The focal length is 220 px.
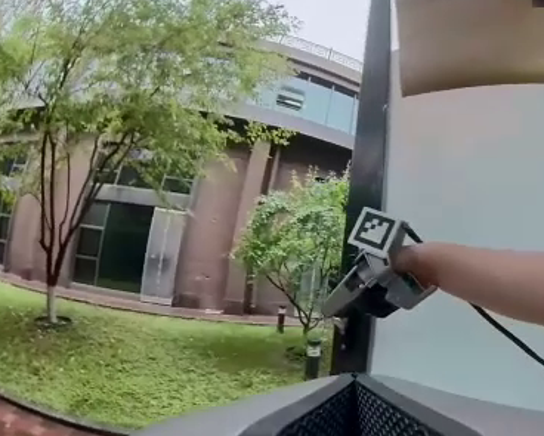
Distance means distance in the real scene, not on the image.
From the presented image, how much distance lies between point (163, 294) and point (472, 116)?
7022mm

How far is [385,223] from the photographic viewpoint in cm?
29.5

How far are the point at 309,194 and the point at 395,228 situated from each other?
3312 mm

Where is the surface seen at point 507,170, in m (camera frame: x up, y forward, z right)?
(0.183, 0.412, 0.634)

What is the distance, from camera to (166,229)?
656.4 cm

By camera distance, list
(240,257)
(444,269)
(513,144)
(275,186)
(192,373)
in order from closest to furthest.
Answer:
(444,269) < (513,144) < (192,373) < (240,257) < (275,186)

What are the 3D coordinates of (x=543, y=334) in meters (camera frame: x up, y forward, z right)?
(-0.235, 0.206, 0.589)

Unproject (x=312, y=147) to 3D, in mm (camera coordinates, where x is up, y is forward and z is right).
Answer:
(2458, 7698, 1290)

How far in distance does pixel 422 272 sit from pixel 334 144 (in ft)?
24.980

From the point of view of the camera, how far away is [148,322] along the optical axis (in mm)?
3858

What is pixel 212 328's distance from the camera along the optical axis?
13.270ft

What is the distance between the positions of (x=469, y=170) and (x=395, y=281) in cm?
55.0

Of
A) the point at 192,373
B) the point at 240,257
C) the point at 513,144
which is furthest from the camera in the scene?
the point at 240,257

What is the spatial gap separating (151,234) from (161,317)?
275.5 cm

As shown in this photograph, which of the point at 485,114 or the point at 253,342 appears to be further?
the point at 253,342

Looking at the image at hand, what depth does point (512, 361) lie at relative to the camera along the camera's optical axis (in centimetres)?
25.2

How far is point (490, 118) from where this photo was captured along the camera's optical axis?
1.610 feet

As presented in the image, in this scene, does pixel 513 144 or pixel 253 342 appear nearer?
pixel 513 144

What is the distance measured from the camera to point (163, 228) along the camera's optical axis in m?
6.566

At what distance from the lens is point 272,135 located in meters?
3.933

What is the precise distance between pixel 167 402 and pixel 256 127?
11.879ft

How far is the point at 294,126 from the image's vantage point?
721.5 cm

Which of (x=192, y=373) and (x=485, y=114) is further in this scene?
(x=192, y=373)
